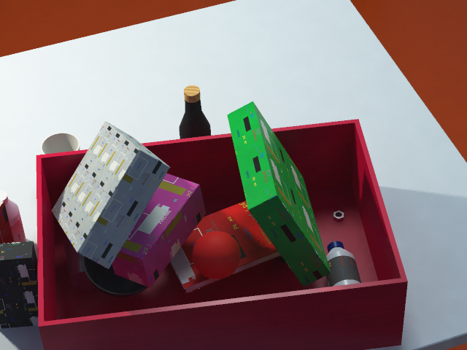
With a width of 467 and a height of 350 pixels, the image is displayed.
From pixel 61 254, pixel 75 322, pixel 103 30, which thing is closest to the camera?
pixel 75 322

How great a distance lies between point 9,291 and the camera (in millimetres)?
2049

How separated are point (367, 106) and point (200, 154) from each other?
455 millimetres

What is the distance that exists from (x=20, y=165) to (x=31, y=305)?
42.1 cm

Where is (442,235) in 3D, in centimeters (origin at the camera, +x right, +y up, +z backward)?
(39.2, -11.4, -223.8)

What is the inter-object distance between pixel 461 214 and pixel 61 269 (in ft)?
2.500

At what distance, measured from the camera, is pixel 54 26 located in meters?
4.287

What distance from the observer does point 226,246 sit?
2.039 m

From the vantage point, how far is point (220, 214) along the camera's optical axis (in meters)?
2.219

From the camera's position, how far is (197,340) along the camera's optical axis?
1981mm

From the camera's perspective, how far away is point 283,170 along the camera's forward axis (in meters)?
2.087

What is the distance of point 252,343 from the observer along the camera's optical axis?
2.006 m

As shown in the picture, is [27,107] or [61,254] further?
[27,107]

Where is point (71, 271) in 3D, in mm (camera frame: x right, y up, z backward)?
(-289, -173, -2134)

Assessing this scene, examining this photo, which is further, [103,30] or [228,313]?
[103,30]

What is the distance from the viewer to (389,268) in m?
2.042

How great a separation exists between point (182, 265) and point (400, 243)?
41.6 cm
